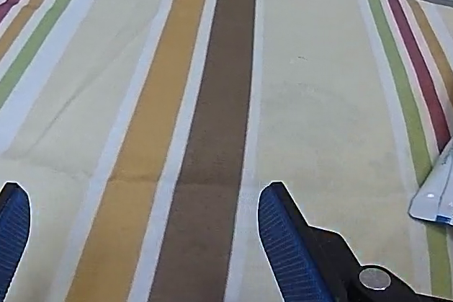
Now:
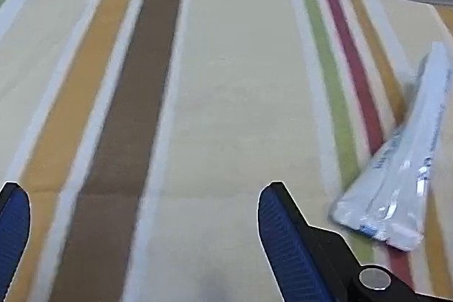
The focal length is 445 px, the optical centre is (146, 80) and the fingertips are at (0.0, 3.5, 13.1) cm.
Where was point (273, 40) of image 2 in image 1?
[346, 41]
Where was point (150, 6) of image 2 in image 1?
[224, 3]
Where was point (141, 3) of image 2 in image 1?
out of view
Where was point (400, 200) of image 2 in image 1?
out of view
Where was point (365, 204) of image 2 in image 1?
[437, 197]
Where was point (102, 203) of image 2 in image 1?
[198, 193]
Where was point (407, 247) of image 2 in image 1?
out of view
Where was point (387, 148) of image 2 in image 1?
[451, 145]
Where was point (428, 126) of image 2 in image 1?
out of view
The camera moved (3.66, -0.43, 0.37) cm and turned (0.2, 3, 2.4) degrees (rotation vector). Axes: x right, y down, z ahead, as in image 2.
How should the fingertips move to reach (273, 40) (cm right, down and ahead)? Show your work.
Same point in image 1: (346, 41)
Lens distortion: too large to triangulate
Depth ≈ 29.4 cm
Right of the camera ≈ 8.7 cm
Down from the camera ≈ -2.8 cm
Offset = (right, down, depth) - fingertips = (8.7, -2.8, 29.4) - (0.0, 3.5, 13.1) = (8.7, -6.3, 16.3) cm
If I closed now, would that point be between the fingertips? no
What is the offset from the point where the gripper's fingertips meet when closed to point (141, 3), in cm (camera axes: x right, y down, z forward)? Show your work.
Same point in image 1: out of view, so can't triangulate
Depth ≈ 33.1 cm
Right of the camera = (x - centre x) * depth / focal length = (141 - 146) * 33.1 / 445 = -0.4 cm
Down from the camera = (y - centre y) * depth / focal length = (3 - 80) * 33.1 / 445 = -5.7 cm
Offset = (right, down, depth) - fingertips = (-0.4, -5.7, 33.1) - (0.0, 3.5, 13.1) = (-0.4, -9.2, 20.0) cm
If I closed now, would that point be between the fingertips? no
